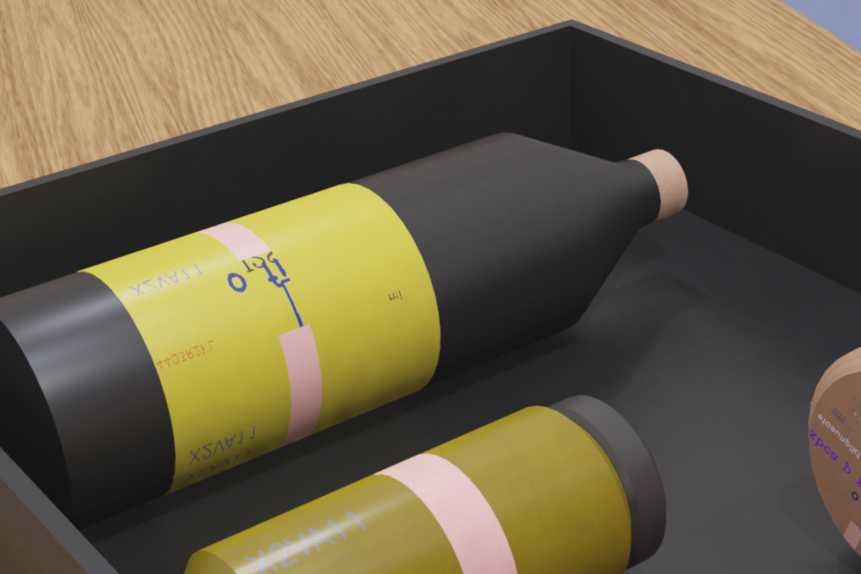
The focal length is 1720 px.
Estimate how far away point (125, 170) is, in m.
0.748
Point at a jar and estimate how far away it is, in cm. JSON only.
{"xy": [478, 507], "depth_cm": 52.7}
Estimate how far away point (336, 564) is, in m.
0.503
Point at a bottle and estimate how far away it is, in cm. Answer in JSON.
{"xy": [308, 314], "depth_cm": 62.5}
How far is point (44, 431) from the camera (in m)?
0.588
